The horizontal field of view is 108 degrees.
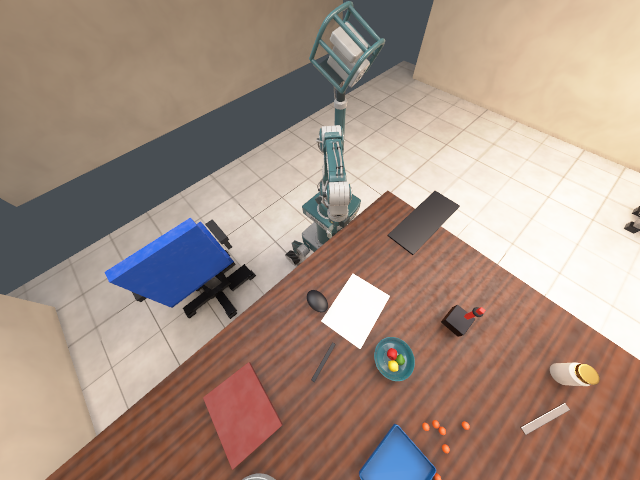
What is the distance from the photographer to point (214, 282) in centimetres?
193.7

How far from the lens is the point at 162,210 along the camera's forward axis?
255.5 centimetres

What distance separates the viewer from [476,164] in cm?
270.6

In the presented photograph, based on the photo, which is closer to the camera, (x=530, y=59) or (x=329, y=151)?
(x=329, y=151)

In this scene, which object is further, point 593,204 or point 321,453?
point 593,204

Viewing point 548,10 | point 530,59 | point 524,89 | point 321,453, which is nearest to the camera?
point 321,453

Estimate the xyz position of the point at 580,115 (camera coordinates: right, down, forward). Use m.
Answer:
(2.930, -1.400, 2.606)

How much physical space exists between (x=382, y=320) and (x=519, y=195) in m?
2.41

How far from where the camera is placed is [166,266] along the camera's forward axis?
47.80 inches

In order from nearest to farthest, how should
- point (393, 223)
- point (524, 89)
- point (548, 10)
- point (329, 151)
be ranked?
1. point (329, 151)
2. point (393, 223)
3. point (548, 10)
4. point (524, 89)

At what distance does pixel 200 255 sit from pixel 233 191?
1.50 meters

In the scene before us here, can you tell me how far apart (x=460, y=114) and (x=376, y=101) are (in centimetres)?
116.8

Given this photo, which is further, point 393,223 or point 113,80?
point 113,80

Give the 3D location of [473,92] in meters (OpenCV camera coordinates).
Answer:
(2.130, -2.047, 3.215)

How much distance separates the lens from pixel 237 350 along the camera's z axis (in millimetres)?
1083

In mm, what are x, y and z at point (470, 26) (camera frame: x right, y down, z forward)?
(1836, -2604, 2826)

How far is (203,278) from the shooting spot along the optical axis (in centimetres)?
148.6

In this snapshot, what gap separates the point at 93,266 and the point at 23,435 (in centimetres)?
139.3

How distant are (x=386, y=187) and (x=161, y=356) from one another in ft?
8.55

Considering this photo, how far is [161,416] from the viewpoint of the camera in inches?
38.15

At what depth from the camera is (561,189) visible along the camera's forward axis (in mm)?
2473

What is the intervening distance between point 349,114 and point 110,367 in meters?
3.75

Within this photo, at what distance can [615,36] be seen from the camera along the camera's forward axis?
7.025 ft
